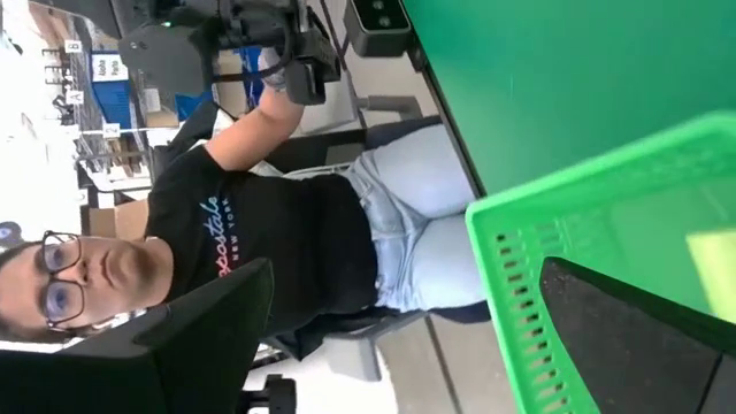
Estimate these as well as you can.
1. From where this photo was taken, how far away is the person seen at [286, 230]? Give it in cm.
66.7 centimetres
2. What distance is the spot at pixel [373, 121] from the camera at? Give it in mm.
1009 millimetres
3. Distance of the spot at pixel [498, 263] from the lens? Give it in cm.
18.5 centimetres
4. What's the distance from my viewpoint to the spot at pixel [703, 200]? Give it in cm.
14.6 centimetres
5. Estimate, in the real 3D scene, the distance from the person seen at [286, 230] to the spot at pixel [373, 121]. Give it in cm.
46.7 centimetres
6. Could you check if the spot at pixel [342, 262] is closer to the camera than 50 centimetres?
no
